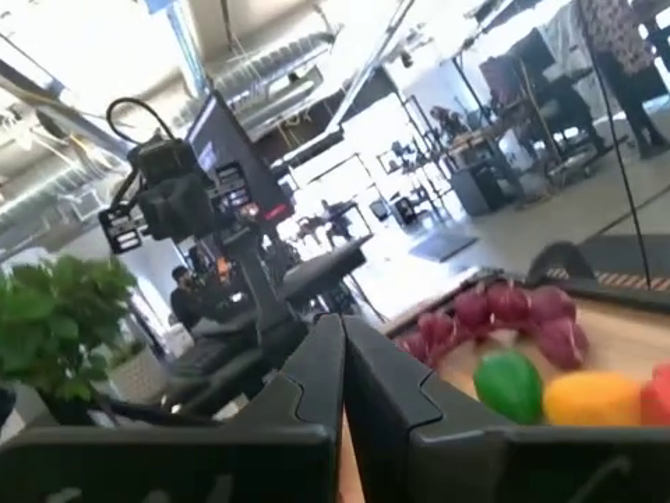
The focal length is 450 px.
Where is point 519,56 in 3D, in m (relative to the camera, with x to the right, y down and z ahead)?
(1.909, -2.018, 4.827)

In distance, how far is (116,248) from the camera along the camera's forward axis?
532 mm

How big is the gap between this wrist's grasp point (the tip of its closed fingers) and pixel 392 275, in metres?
4.770

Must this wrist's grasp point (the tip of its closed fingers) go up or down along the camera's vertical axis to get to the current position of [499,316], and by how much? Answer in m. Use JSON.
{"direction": "down", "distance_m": 0.063}

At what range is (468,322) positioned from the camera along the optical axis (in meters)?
0.629

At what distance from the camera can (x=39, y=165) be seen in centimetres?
414.7

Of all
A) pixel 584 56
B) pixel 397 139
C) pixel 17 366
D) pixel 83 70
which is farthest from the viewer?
pixel 397 139

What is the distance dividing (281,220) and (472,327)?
2.260 ft

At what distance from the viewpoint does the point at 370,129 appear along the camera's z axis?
556.1 cm

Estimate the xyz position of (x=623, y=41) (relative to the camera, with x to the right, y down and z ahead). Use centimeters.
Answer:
(256.1, -187.3, 420.5)

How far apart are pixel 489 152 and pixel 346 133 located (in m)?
1.651

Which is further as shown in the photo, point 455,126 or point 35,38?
point 455,126

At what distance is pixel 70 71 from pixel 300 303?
359.3 cm

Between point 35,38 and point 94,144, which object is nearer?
point 35,38

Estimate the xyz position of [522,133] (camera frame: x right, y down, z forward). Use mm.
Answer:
(2022, -1276, 5044)

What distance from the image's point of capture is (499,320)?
0.596 metres

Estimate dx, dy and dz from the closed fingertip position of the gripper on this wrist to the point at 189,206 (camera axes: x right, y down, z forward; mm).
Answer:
(-170, -71, 398)

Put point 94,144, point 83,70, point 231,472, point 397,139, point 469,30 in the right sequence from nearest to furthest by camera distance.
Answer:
point 231,472, point 83,70, point 94,144, point 469,30, point 397,139

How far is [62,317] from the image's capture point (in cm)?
51.8

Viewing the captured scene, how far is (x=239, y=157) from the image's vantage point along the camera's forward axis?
120.4 cm

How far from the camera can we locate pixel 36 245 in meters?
4.251

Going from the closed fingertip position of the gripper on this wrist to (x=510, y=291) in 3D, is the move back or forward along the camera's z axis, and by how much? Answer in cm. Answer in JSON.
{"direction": "forward", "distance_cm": 47.1}

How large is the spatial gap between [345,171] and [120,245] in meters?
4.968

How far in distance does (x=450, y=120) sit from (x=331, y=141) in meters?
1.407

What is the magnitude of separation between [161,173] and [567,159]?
514.7 centimetres

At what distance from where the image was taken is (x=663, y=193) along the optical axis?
3372mm

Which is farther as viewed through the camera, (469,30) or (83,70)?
(469,30)
